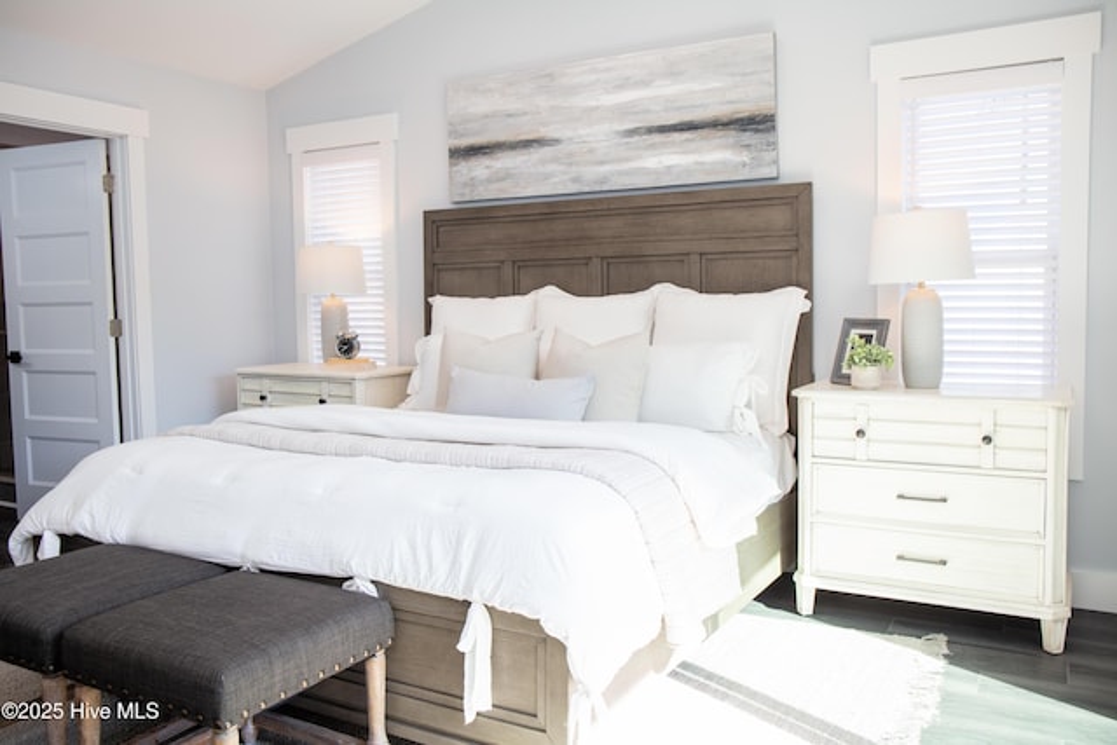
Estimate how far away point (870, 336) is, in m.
3.797
